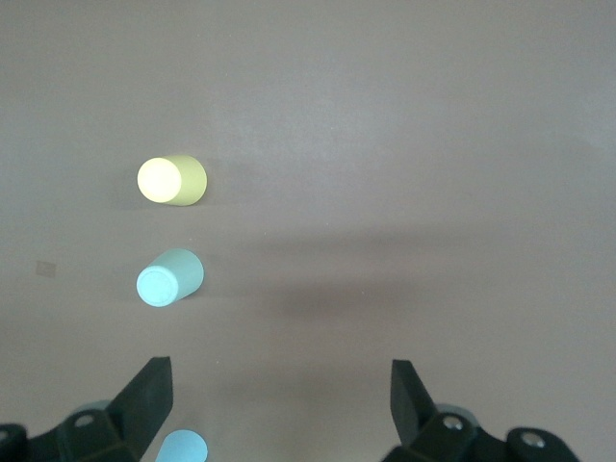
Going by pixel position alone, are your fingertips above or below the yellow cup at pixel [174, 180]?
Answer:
In the frame, the fingertips are below the yellow cup at pixel [174, 180].
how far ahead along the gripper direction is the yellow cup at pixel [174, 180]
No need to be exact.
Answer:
It's 32 centimeters.
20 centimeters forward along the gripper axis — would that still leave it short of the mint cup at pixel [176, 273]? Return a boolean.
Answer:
true
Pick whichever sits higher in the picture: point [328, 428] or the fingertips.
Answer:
The fingertips are higher in the picture.
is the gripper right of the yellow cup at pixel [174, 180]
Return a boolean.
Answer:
true
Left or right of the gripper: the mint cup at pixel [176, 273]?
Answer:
Looks like left.
